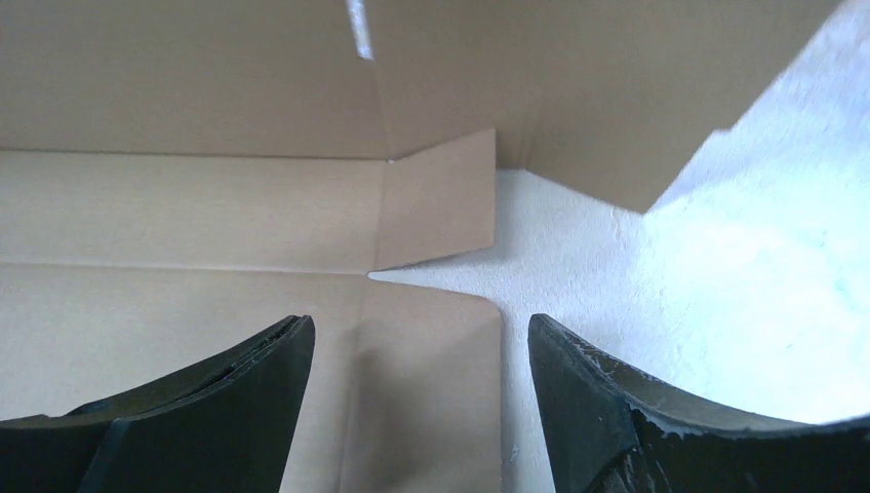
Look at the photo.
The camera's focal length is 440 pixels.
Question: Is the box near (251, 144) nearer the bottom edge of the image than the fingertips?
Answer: no

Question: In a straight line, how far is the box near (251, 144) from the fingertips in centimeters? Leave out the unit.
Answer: 12.6

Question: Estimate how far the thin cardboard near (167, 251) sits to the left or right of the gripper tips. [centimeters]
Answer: left: 11.8

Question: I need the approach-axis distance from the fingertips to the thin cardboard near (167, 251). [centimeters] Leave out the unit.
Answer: 5.4

